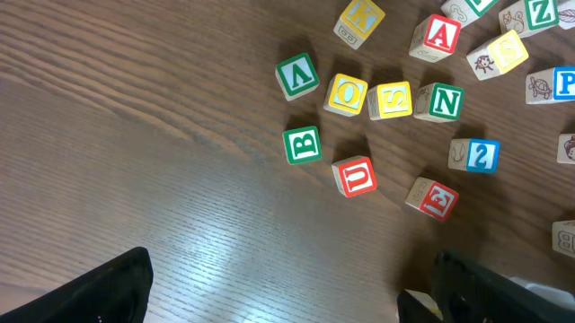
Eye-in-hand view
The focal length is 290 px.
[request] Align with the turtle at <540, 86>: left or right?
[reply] The turtle at <540, 86> is positioned to the gripper's right.
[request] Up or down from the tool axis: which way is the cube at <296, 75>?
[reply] In the gripper's frame, pointing straight at the cube at <296, 75> requires the gripper to move up.
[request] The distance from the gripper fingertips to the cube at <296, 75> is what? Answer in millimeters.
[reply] The Euclidean distance from the gripper fingertips to the cube at <296, 75> is 192 mm.
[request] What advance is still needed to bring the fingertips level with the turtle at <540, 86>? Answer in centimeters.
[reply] Depth-wise, along the approach, the turtle at <540, 86> lies in front of the fingers by 21.3 cm.
